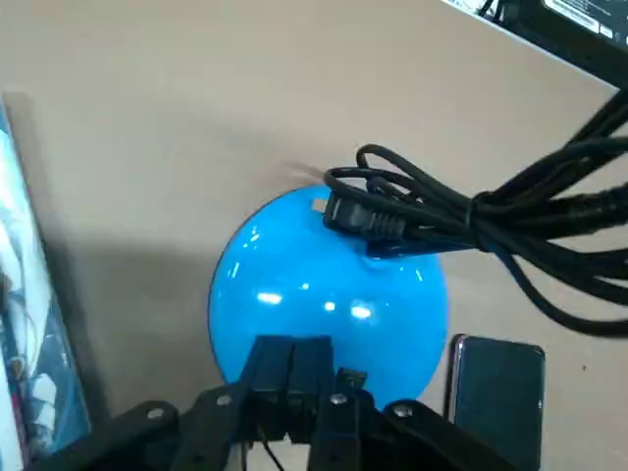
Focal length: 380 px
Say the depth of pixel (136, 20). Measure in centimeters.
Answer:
19.3 centimeters.
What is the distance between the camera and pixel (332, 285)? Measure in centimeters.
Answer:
20.3 centimeters.
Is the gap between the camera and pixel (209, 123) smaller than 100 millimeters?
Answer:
No.
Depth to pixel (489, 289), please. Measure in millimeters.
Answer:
256 millimeters.
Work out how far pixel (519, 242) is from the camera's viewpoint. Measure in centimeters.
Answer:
10.7 centimeters.
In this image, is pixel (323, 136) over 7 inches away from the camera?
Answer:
Yes.
